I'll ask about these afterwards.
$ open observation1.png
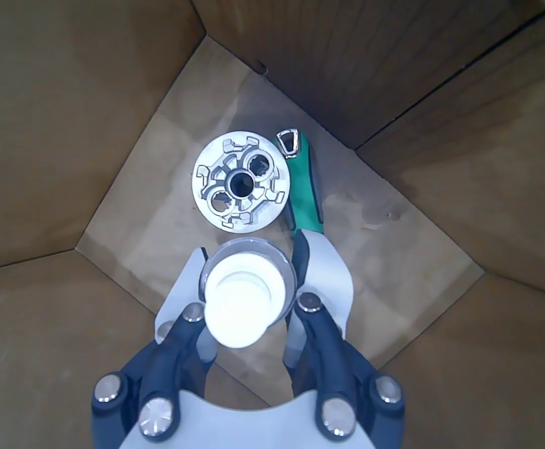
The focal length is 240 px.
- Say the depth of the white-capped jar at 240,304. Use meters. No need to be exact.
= 0.07
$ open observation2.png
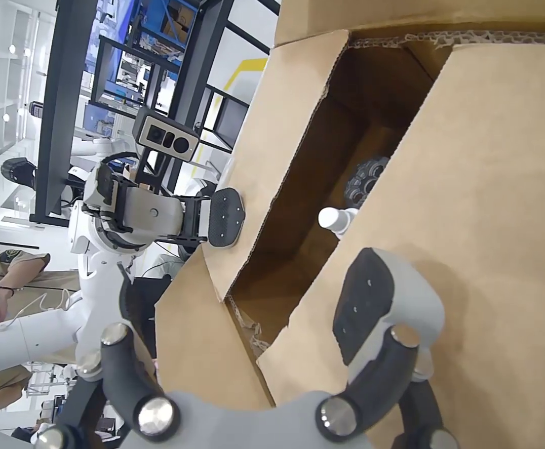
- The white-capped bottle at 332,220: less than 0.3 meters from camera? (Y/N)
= Y
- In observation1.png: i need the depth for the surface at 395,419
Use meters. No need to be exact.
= 0.06
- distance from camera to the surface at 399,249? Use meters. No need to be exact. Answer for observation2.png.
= 0.12
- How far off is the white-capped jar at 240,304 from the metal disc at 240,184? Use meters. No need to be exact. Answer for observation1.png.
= 0.09
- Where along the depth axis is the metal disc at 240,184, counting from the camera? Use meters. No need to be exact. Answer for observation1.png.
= 0.15
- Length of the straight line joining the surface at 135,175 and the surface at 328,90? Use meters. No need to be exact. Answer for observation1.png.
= 0.17
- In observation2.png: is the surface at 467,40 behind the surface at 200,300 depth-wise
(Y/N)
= N
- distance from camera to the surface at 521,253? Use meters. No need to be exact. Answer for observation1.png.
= 0.13
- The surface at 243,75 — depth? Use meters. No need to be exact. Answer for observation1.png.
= 0.19
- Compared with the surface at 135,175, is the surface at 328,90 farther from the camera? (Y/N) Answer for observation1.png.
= N
